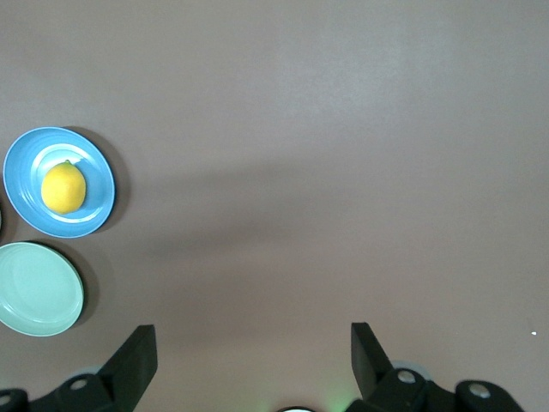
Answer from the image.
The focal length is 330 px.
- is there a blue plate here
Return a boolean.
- true
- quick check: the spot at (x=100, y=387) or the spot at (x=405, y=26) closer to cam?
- the spot at (x=100, y=387)
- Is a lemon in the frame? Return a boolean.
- true
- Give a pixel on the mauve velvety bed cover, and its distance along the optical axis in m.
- not visible
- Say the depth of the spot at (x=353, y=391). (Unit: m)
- around 0.675 m
